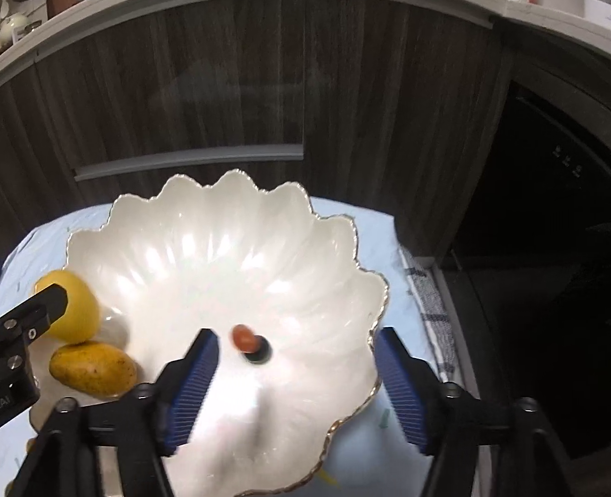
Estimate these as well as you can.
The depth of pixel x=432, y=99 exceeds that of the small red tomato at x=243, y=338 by 11.1 inches.
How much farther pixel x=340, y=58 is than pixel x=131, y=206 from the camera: 7.0 inches.
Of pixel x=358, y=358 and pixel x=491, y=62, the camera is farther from pixel x=491, y=62.
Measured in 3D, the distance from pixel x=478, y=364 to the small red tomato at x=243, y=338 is 24.1 inches.
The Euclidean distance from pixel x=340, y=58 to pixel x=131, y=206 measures 16.3 inches.
